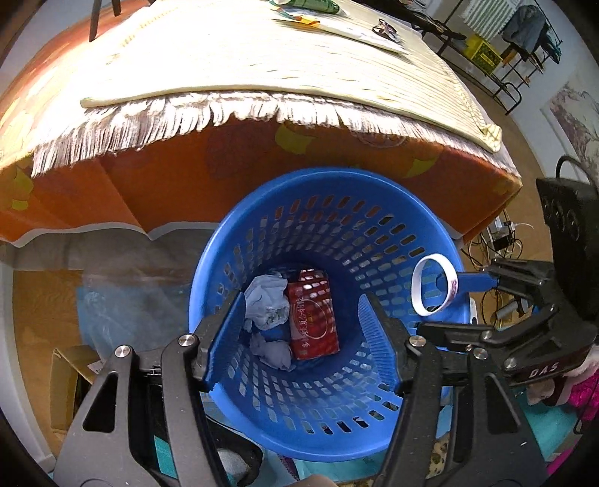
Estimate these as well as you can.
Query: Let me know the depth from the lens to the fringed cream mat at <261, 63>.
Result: ~142 mm
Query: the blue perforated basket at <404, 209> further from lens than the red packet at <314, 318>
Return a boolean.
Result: false
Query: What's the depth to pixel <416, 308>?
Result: ~223 mm
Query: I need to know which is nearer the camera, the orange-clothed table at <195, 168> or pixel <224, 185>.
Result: the orange-clothed table at <195, 168>
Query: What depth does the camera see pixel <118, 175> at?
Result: ~140 mm
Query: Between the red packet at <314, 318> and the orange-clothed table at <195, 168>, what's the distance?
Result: ~306 mm
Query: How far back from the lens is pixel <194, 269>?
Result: ~373 mm
